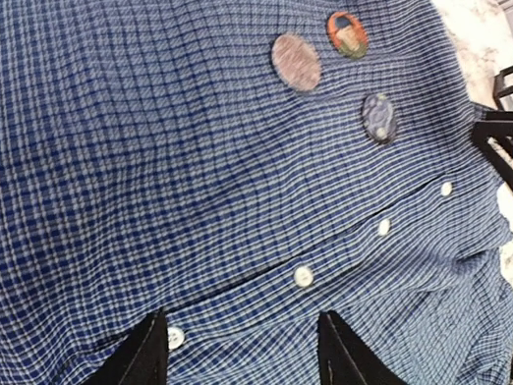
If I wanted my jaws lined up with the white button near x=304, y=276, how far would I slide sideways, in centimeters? right: 3.9 centimeters
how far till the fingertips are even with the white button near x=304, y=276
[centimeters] 8.5 centimeters
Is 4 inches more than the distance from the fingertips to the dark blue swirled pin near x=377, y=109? nope
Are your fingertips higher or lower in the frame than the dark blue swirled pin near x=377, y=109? lower
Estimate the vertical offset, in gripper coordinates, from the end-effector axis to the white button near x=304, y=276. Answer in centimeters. down: 6.4 centimeters
